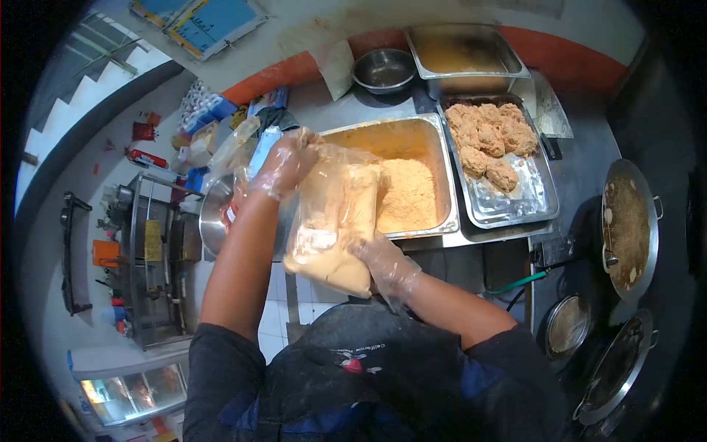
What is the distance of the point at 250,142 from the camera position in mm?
685

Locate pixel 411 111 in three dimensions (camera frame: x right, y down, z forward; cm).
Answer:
(15.3, -33.1, 60.4)

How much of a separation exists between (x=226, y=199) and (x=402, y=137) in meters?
0.599

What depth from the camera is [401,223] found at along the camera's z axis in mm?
529

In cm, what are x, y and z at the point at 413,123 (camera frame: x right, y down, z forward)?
(11.9, -22.3, 46.7)

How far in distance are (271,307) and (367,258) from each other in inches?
60.17

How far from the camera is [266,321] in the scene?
61.63 inches

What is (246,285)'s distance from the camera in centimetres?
27.8

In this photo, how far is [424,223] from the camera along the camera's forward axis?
21.28 inches

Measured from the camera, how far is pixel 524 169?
0.490m

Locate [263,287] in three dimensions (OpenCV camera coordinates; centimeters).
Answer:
(-14.9, 10.1, 31.5)

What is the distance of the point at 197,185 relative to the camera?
1865 millimetres

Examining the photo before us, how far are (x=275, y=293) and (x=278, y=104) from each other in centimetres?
131.8

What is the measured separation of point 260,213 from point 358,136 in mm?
321

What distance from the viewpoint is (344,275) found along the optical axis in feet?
1.065

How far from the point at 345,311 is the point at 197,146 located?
7.462 ft

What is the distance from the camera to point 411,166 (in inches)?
22.06
